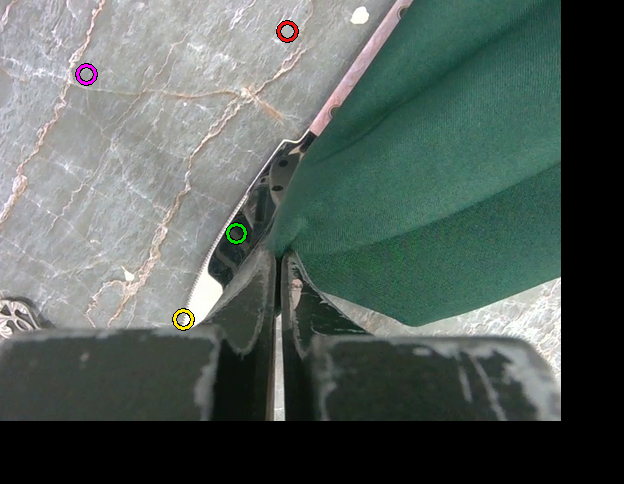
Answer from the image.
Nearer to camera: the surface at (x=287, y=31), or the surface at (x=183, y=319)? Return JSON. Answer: {"answer": "surface at (x=287, y=31)"}
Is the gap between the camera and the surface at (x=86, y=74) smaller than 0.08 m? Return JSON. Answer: {"answer": false}
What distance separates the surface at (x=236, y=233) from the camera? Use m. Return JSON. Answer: {"answer_m": 0.175}
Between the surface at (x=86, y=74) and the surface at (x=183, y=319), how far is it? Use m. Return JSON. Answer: {"answer_m": 0.122}
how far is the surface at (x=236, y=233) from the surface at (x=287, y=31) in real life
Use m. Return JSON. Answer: {"answer_m": 0.091}
